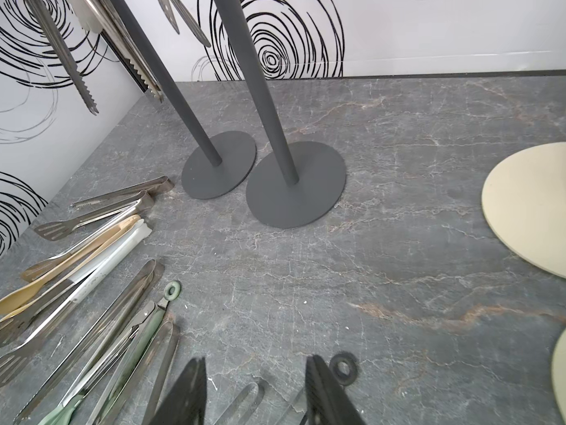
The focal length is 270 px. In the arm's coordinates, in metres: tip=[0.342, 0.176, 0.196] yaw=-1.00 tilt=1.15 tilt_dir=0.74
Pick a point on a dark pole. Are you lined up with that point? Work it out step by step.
Dark pole: at (258, 83)
Spot straight below the gripper: (333, 412)
Gap right in the picture ≈ -0.010 m
Gap up in the picture ≈ 0.237 m
Picture right, in the arm's axes = (cos(yaw), sin(yaw)) = (cos(-1.00), sin(-1.00)) = (0.540, -0.841)
Picture up, in the arm's axes = (-sin(yaw), cos(yaw)) = (0.841, 0.540)
Move = gap right · picture right + gap up · picture up = -0.010 · (0.540, -0.841) + 0.237 · (0.841, 0.540) = (0.194, 0.136) m
New position = tip + move = (0.342, 0.176) + (0.194, 0.136) = (0.536, 0.312) m
Distance to move = √(0.194² + 0.136²) = 0.237 m
Lined up (within 0.02 m)? 0.237 ≥ 0.02, so no
